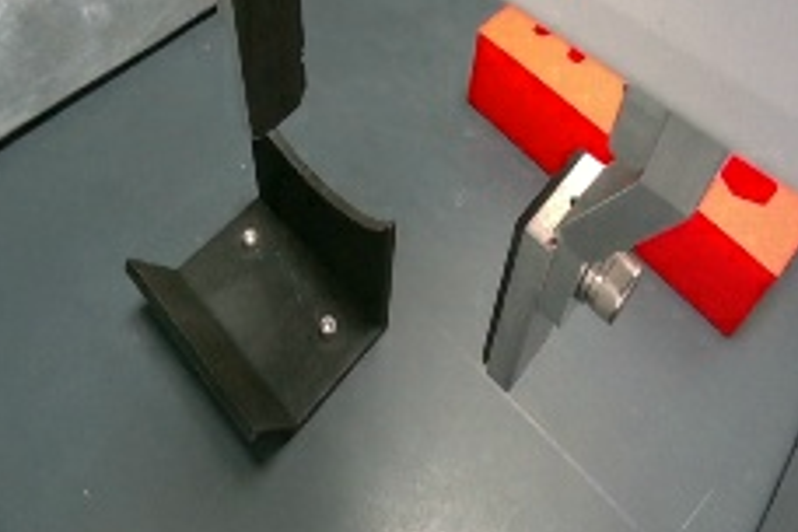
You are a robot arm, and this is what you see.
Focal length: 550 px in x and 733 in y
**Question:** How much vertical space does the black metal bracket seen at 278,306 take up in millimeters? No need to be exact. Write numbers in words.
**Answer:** Fifty-nine millimetres.

